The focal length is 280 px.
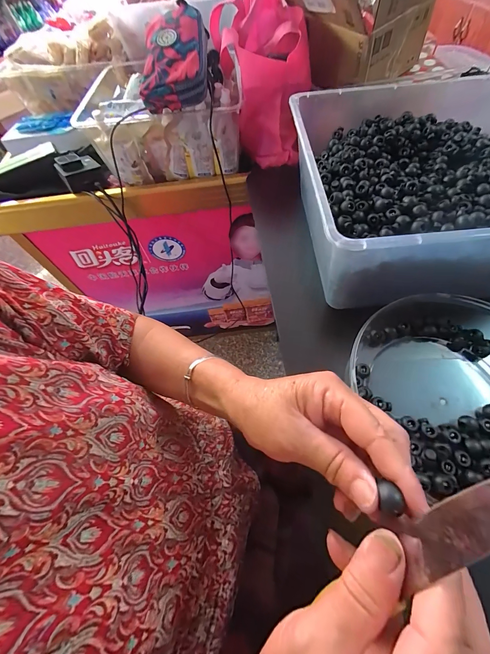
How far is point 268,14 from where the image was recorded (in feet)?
1.439

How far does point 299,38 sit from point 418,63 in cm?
28.1

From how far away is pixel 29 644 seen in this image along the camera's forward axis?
164mm

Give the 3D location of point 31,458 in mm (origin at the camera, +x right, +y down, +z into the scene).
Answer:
(-128, 76, 184)

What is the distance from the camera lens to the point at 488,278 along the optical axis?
30.0cm

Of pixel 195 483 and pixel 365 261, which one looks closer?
pixel 365 261

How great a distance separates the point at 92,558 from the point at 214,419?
23.2 cm

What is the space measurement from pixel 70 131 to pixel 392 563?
0.863 m

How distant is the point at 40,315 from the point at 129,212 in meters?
0.443

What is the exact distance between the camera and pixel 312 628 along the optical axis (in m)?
0.143

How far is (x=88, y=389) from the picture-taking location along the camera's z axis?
237 millimetres

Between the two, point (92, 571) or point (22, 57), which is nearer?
point (92, 571)

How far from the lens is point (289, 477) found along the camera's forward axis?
46.0 centimetres

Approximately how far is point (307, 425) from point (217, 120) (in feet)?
1.679

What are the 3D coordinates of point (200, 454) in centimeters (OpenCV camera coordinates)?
(-4.9, 14.0, 34.3)

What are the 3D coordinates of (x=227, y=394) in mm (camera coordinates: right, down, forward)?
(-13, 51, 234)

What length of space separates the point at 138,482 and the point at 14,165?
0.671m

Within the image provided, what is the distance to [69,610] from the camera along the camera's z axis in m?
0.182

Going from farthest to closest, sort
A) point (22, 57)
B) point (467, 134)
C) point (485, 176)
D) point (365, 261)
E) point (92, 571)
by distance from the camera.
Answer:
point (22, 57)
point (467, 134)
point (485, 176)
point (365, 261)
point (92, 571)

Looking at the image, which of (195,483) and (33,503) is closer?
(33,503)

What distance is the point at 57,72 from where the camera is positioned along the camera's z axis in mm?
589

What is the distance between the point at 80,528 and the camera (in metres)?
0.207

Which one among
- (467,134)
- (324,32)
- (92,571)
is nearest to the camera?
(92,571)
